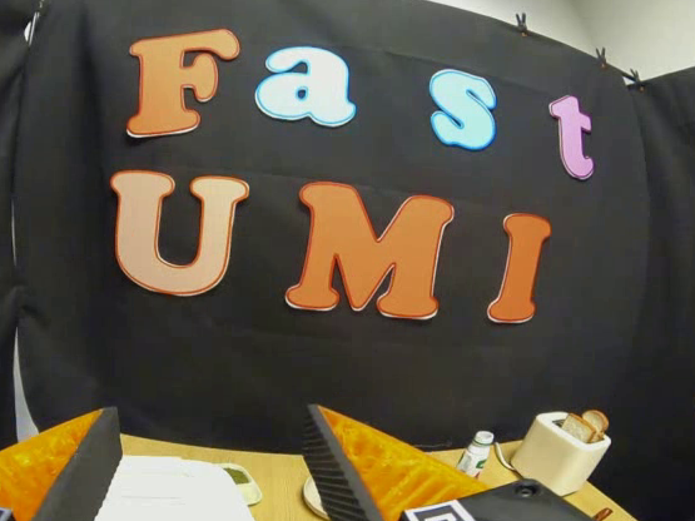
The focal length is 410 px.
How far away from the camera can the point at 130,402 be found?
0.878 meters

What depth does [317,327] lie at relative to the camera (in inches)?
36.20

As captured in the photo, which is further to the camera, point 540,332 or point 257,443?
point 540,332

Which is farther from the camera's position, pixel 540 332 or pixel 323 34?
pixel 540 332

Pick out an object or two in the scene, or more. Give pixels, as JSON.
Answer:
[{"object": "round dish", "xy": [314, 500]}]

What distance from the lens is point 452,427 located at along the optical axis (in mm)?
1012

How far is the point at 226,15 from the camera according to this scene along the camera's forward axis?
2.724 feet

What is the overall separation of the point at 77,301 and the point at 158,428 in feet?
1.479

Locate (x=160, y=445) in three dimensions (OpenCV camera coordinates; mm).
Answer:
(-382, 484, 742)

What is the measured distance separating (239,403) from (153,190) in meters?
0.630

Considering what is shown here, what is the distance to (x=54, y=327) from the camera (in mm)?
824

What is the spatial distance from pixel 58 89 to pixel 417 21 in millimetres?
1007

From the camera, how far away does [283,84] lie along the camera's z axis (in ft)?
2.855

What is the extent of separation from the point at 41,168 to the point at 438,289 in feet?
3.455

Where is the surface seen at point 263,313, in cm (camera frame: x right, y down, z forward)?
(-18.8, 13.9, 89.7)

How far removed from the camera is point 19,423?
794 mm

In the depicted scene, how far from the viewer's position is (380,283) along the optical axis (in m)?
0.932
